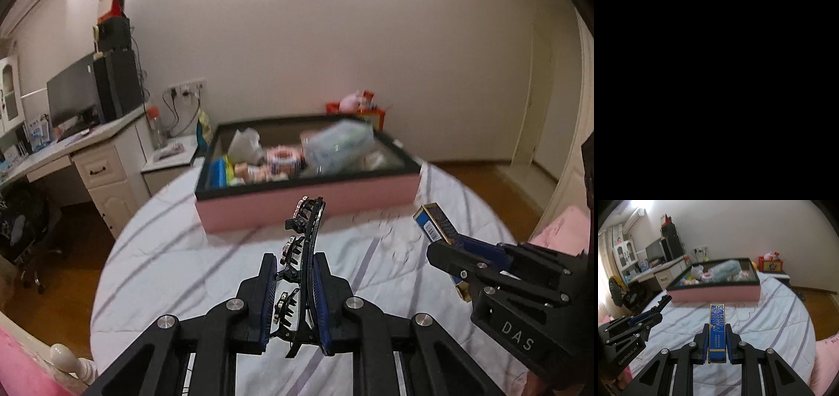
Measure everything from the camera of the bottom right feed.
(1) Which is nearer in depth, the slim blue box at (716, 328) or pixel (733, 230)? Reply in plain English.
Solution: Of the slim blue box at (716, 328) and pixel (733, 230), the lower depth value goes to the slim blue box at (716, 328).
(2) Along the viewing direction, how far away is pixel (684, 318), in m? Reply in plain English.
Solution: Measured from the camera, pixel (684, 318) is 0.221 metres away.
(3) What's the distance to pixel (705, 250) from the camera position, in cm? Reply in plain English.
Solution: Pixel (705, 250) is at a depth of 122.8 centimetres.
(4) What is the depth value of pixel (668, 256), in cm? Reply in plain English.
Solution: The distance between the lens and pixel (668, 256) is 103.0 centimetres.
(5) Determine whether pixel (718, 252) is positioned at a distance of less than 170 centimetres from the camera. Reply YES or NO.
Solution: YES
